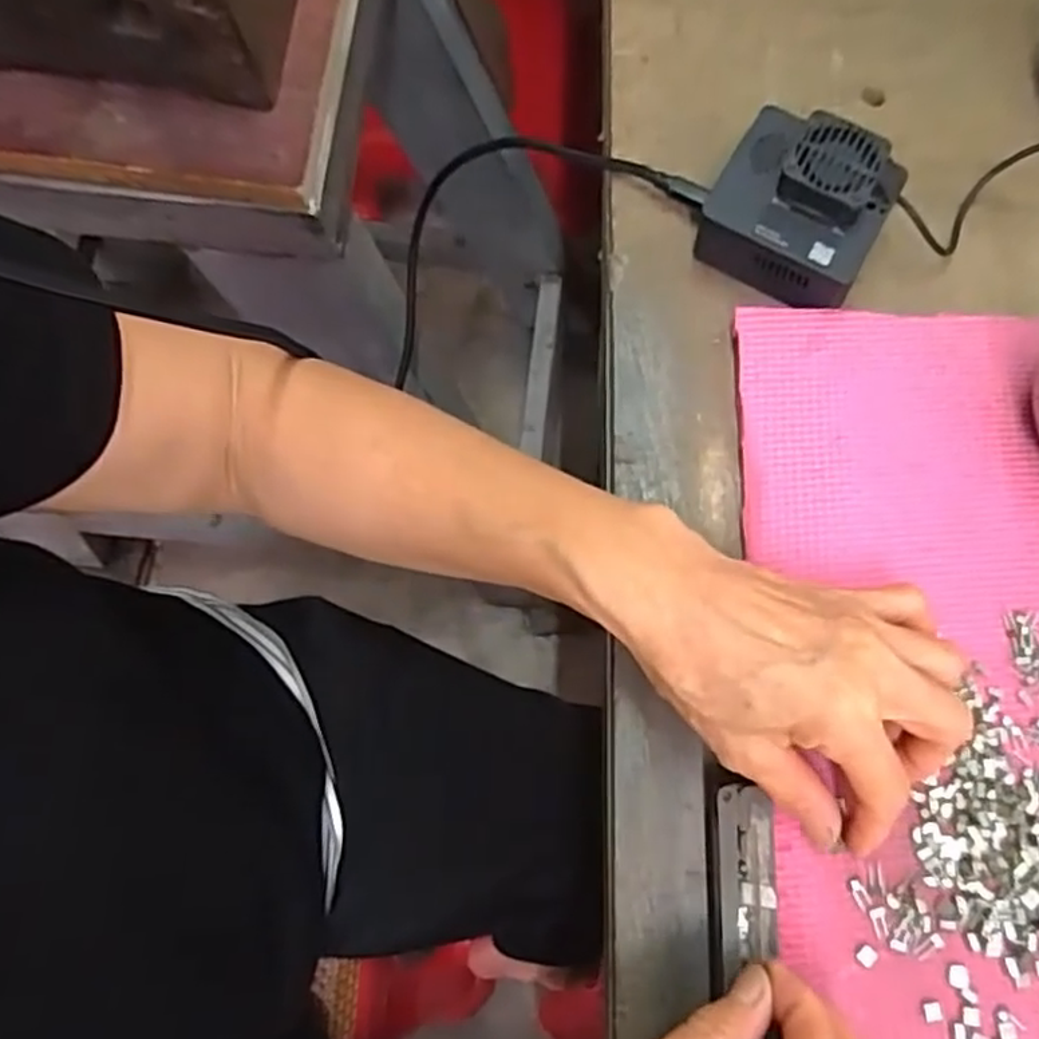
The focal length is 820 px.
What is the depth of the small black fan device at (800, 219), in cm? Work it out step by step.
Opposite edges: (846, 119), (758, 292)
Real size ≈ 9.2 cm
Size in pixels = √((846 - 758)² + (292 - 119)²) = 194 px
Depth = focal length × real size / size in pixels = 820 × 9.2 / 194 = 38.9 cm
